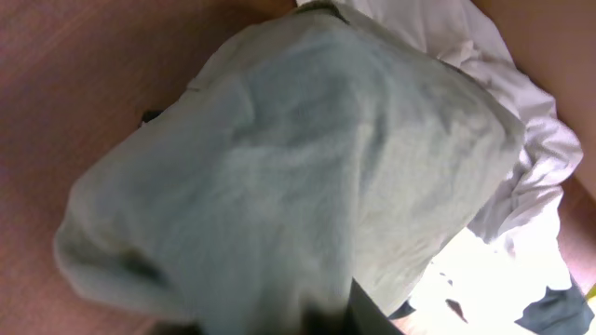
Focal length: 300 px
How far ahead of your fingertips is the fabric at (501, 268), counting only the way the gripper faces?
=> About 19.7 centimeters.
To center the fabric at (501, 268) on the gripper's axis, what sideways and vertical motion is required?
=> Right 23.8 centimeters, down 18.1 centimeters.
